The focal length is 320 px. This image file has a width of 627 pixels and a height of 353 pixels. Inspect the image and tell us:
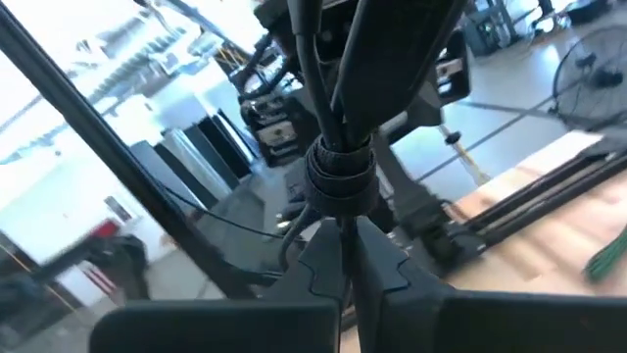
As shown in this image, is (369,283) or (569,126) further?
(569,126)

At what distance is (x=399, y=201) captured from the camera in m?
0.572

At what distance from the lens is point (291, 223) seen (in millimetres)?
1064

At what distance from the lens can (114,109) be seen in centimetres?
471.4

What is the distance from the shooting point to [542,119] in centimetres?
240.3

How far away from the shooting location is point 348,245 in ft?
0.288

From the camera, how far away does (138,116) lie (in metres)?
4.834

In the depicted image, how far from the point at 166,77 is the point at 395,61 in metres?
5.578

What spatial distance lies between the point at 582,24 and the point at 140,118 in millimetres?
5781

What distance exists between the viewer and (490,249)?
57.2cm

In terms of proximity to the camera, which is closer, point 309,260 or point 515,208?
point 309,260

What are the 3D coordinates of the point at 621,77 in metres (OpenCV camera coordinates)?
(1.719, -0.556, 1.743)

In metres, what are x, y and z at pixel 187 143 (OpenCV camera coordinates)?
(-1.907, -0.541, 4.915)

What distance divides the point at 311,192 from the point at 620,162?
70.5cm

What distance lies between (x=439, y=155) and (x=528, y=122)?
2.354ft

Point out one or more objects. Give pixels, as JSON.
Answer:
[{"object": "black cable", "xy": [314, 82]}]

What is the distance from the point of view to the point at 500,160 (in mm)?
2298

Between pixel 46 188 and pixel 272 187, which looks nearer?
pixel 272 187
